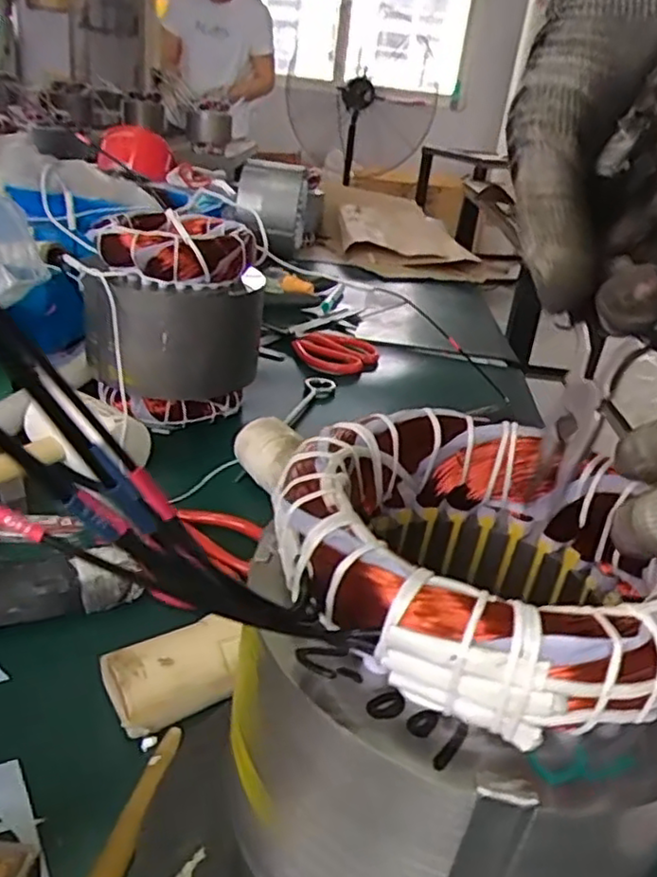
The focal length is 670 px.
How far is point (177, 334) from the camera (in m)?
0.522
